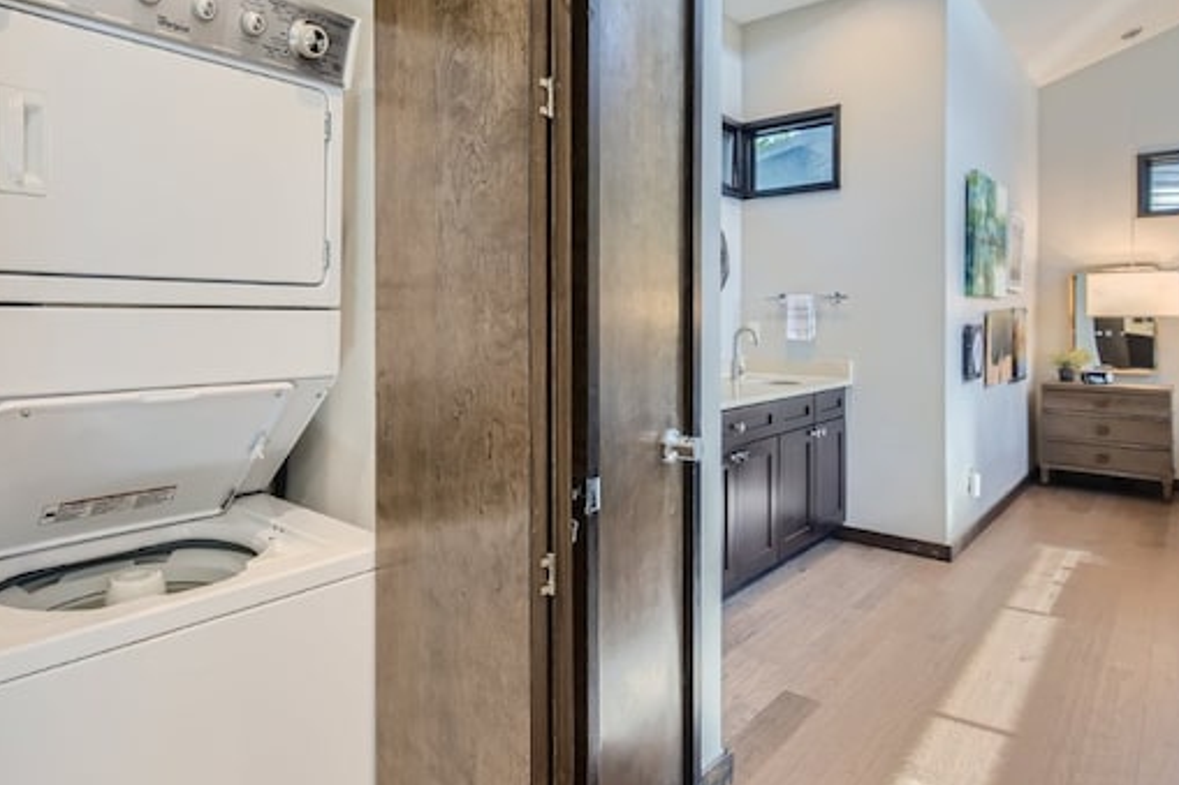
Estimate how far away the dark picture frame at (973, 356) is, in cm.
394.7
